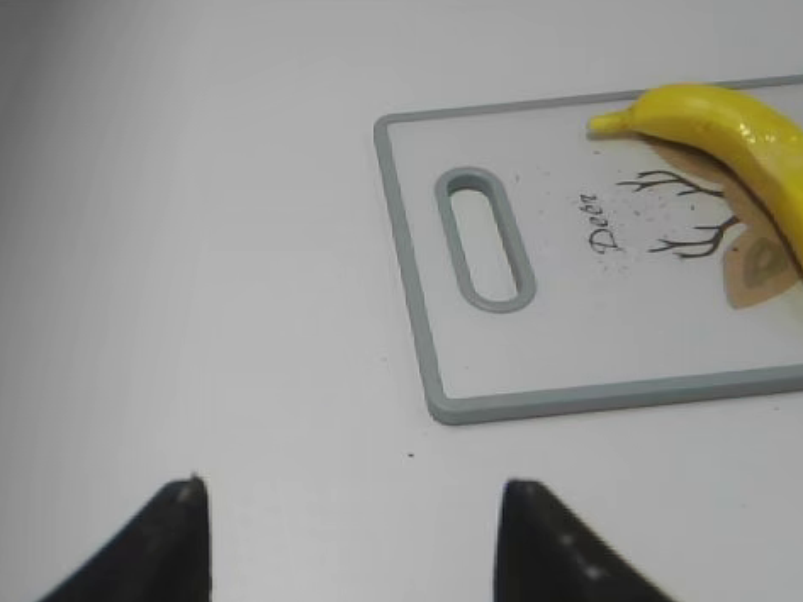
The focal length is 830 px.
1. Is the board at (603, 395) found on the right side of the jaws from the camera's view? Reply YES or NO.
YES
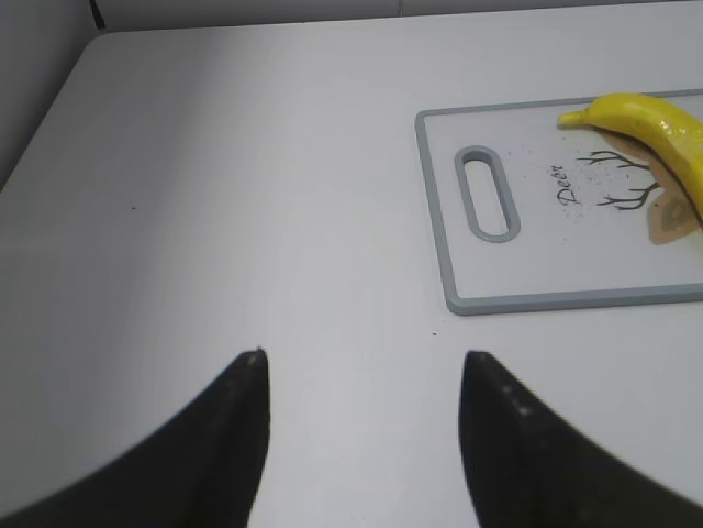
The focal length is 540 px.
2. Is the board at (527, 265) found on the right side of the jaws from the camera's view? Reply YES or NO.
YES
